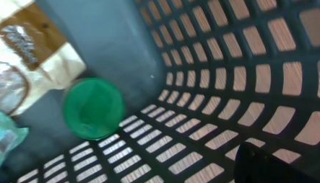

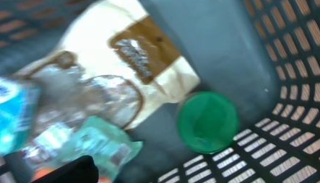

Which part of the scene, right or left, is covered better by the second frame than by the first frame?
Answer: left
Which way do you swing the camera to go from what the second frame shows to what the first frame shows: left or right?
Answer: right
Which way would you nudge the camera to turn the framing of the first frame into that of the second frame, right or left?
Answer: left
